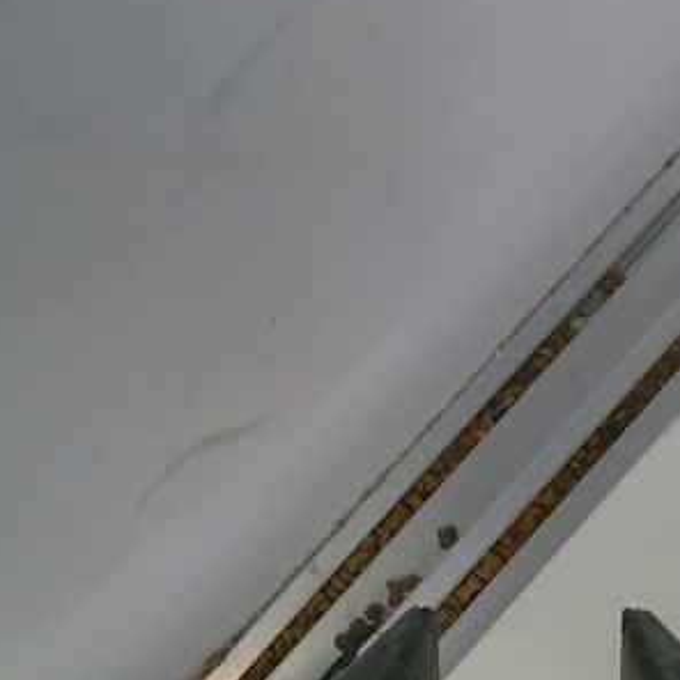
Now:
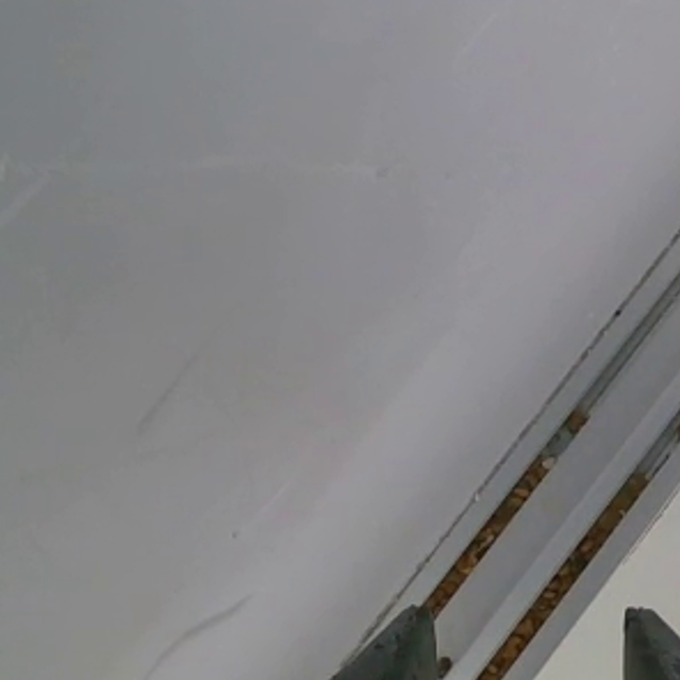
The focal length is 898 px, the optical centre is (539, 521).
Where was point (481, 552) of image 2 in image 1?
[497, 415]
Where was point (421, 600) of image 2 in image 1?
[428, 462]
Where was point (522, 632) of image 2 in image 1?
[543, 503]
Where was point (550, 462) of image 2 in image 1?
[580, 323]
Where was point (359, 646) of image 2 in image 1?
[358, 506]
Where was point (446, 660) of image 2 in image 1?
[453, 528]
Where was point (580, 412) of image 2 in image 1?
[616, 271]
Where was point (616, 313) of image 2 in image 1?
[666, 165]
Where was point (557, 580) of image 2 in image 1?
[584, 449]
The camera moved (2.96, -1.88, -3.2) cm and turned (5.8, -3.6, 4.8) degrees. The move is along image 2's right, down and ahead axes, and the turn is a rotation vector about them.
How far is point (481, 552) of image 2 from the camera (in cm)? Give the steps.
Match in image 1: (497, 415)
Lens distortion: small
With the camera's turn undone = (497, 415) rotated by (-5.8, 3.6, -4.8) degrees = (549, 508)
Shift in x = 549 - 481 = 68 px
Pixels from centre = 549 - 539 = 10 px
Depth = (focal length * move right - pixels from centre * move ahead) / shift = (898 * 2.96 - 10 * (-3.2)) / 68 = (2658.08 - (-32)) / 68 = 2690.08 / 68 = 39.6 cm
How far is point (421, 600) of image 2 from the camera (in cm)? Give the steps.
Match in image 1: (428, 462)
Lens distortion: small
With the camera's turn undone = (428, 462) rotated by (-5.8, 3.6, -4.8) degrees = (484, 560)
Shift in x = 484 - 421 = 63 px
Pixels from centre = 484 - 539 = -55 px
Depth = (focal length * move right - pixels from centre * move ahead) / shift = (898 * 2.96 - (-55) * (-3.2)) / 63 = (2658.08 - 176) / 63 = 2482.08 / 63 = 39.4 cm
